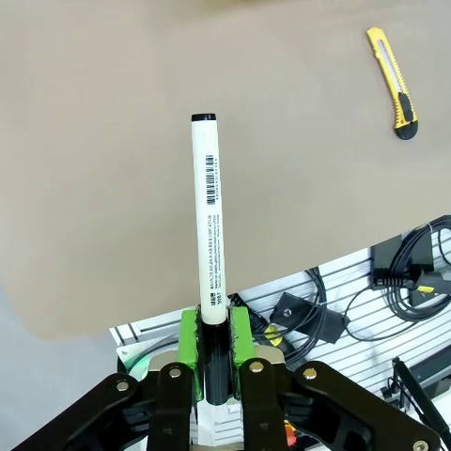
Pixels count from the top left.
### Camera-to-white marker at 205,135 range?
about 4.6 inches

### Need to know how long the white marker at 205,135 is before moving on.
about 3.2 inches

